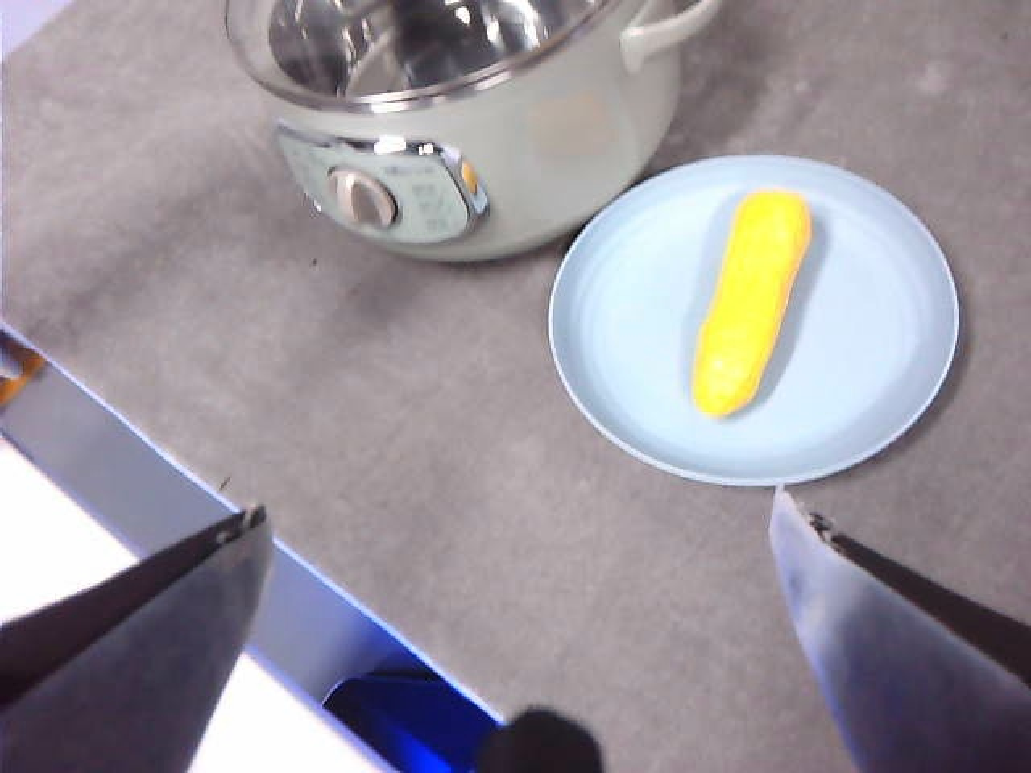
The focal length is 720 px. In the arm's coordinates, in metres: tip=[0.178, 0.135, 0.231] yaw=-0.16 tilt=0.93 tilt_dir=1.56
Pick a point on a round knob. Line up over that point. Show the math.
Round knob: at (366, 202)
Spot straight below the gripper: (618, 698)
Offset right in the image ≈ -0.112 m
Offset up in the image ≈ 0.229 m
Image right, in the arm's axes = (cos(yaw), sin(yaw)) = (cos(-0.16), sin(-0.16)) = (0.987, -0.159)
Image up, in the arm's axes = (-sin(yaw), cos(yaw)) = (0.159, 0.987)
Move = offset right · image right + offset up · image up = -0.112 · (0.987, -0.159) + 0.229 · (0.159, 0.987) = (-0.074, 0.244) m
Goal = tip + move = (0.178, 0.135) + (-0.074, 0.244) = (0.104, 0.379) m
Distance to move = √((-0.074)² + 0.244²) = 0.255 m
Lined up before the move (within 0.02 m)? 0.255 ≥ 0.02, so no
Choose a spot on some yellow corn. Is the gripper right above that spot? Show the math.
Yellow corn: at (767, 242)
Spot straight below the gripper: (618, 698)
Offset right in the image ≈ 0.090 m
Offset up in the image ≈ 0.205 m
Image right, in the arm's axes = (cos(yaw), sin(yaw)) = (cos(-0.16), sin(-0.16)) = (0.987, -0.159)
Image up, in the arm's axes = (-sin(yaw), cos(yaw)) = (0.159, 0.987)
Move = offset right · image right + offset up · image up = 0.090 · (0.987, -0.159) + 0.205 · (0.159, 0.987) = (0.121, 0.188) m
Goal = tip + move = (0.178, 0.135) + (0.121, 0.188) = (0.299, 0.323) m
Distance to move = √(0.121² + 0.188²) = 0.224 m
Lined up (within 0.02 m)? 0.224 ≥ 0.02, so no
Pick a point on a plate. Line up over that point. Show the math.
Plate: at (861, 361)
Spot straight below the gripper: (618, 698)
Offset right in the image ≈ 0.129 m
Offset up in the image ≈ 0.153 m
Image right, in the arm's axes = (cos(yaw), sin(yaw)) = (cos(-0.16), sin(-0.16)) = (0.987, -0.159)
Image up, in the arm's axes = (-sin(yaw), cos(yaw)) = (0.159, 0.987)
Move = offset right · image right + offset up · image up = 0.129 · (0.987, -0.159) + 0.153 · (0.159, 0.987) = (0.152, 0.131) m
Goal = tip + move = (0.178, 0.135) + (0.152, 0.131) = (0.330, 0.266) m
Distance to move = √(0.152² + 0.131²) = 0.201 m
Lined up before the move (within 0.02 m)? 0.201 ≥ 0.02, so no
